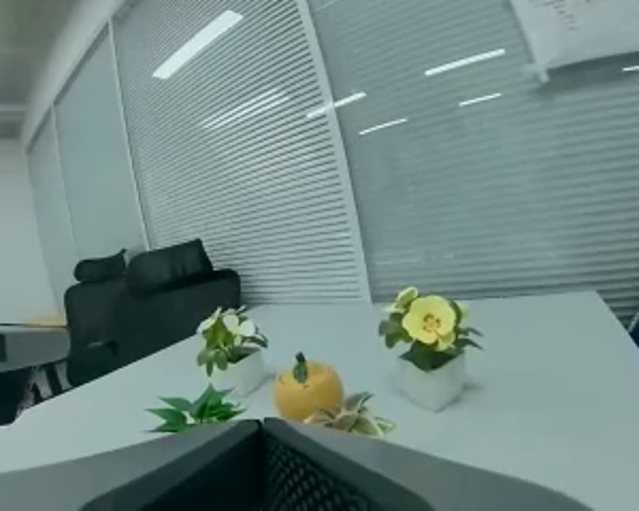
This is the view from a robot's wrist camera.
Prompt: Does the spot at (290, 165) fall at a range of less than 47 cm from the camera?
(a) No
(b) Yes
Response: a

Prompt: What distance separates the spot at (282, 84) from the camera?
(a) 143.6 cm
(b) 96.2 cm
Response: b

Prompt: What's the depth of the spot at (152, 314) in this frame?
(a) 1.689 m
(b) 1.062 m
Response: b

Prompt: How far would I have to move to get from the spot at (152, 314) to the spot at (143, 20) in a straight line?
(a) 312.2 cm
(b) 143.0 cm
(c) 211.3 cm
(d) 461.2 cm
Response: b

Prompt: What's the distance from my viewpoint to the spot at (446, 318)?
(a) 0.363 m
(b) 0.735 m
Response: a

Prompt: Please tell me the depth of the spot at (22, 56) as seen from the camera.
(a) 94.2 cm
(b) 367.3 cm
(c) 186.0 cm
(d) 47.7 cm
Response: c

